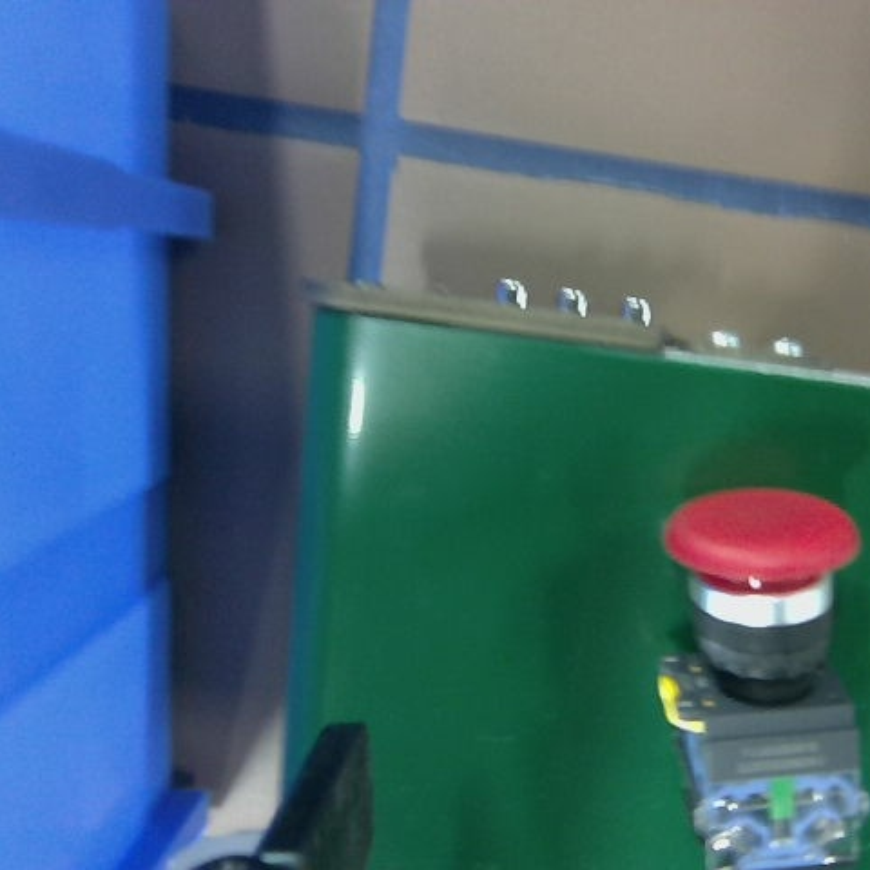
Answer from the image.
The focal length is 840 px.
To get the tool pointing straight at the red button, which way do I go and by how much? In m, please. 0.04 to the right and 0.03 up
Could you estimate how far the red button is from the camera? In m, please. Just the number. 0.18
